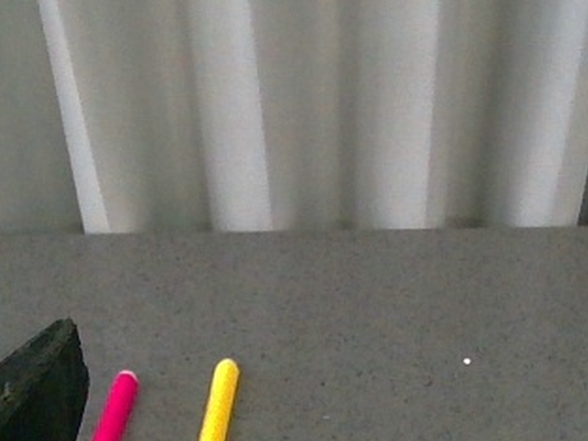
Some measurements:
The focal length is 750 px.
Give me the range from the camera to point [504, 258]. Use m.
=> 0.624 m
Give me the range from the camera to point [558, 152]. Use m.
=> 0.618 m
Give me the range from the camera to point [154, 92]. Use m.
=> 0.655 m
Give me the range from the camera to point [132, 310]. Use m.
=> 0.581 m
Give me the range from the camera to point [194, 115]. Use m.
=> 0.668 m
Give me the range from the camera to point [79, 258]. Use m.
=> 0.647 m
